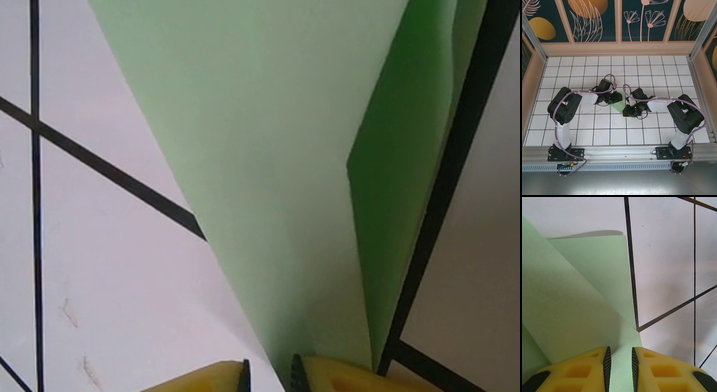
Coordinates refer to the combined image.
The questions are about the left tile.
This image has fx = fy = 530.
### How far does the TCP still need to travel forward to reach the level of the paper @ (276,63)? I need it in cm. Tell me briefly.
1.2 cm.

### how do i move the hand so it points straight at the paper @ (276,63), left/right and up/down
I need it in cm. Tell me briefly.
Slide 0.0 cm to the right and 5.3 cm up.

